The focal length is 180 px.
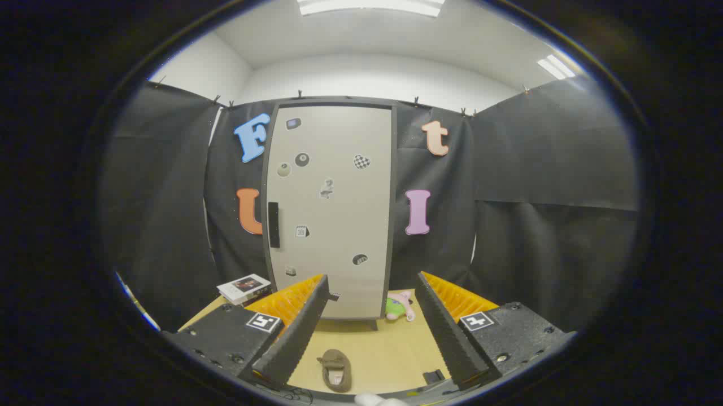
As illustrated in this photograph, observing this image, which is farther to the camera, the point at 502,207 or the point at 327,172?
the point at 502,207

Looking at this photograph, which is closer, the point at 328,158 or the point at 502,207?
the point at 328,158

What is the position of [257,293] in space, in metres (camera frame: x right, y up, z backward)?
(-0.507, -0.438, -0.655)

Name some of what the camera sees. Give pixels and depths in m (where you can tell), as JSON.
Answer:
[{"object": "soft toy", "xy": [400, 306], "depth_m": 0.677}, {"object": "wooden floor", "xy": [384, 349]}, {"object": "shoe cabinet", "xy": [333, 208], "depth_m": 0.505}, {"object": "box", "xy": [244, 287], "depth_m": 0.646}, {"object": "dark handle", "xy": [273, 225], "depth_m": 0.475}]

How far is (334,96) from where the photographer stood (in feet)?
3.395

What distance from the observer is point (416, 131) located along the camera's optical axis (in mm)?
1089

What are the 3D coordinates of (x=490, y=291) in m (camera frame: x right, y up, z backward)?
(0.790, -0.603, -0.897)

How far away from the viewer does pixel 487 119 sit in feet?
3.068

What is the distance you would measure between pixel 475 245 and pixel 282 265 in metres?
1.205

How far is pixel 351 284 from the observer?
53.7 cm

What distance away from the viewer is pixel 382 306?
1.842 ft

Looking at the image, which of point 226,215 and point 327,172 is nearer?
point 327,172

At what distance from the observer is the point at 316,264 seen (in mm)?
515

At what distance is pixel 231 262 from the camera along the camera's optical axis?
894 mm

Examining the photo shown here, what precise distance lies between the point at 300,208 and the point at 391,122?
0.396m

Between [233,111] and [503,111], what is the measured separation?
1926mm

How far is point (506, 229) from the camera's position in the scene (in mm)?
853

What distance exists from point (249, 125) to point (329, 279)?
4.088 feet
